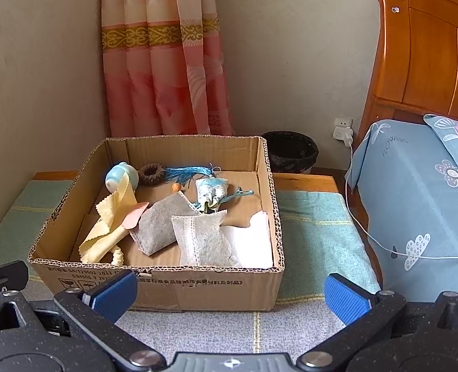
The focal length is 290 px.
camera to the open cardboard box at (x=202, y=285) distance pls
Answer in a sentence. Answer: From the lens, the open cardboard box at (x=202, y=285) is about 24.8 cm away.
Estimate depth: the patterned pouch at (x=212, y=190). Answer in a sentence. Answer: The distance from the camera to the patterned pouch at (x=212, y=190) is 38.1 cm.
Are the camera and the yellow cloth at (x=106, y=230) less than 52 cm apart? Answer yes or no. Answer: Yes
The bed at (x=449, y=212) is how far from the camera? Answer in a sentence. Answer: From the lens, the bed at (x=449, y=212) is about 58.4 cm away.
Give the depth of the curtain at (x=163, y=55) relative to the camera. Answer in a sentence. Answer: The distance from the camera to the curtain at (x=163, y=55) comes out to 71.4 cm.
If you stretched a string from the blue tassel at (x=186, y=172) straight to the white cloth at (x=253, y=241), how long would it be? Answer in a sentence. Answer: A string stretched from the blue tassel at (x=186, y=172) to the white cloth at (x=253, y=241) would measure 18.0 cm.
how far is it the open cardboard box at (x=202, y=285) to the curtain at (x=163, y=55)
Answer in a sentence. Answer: From the open cardboard box at (x=202, y=285) to the curtain at (x=163, y=55) it is 66.0 cm.
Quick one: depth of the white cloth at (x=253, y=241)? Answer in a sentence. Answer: Relative to the camera, the white cloth at (x=253, y=241) sits at a depth of 32.0 cm.
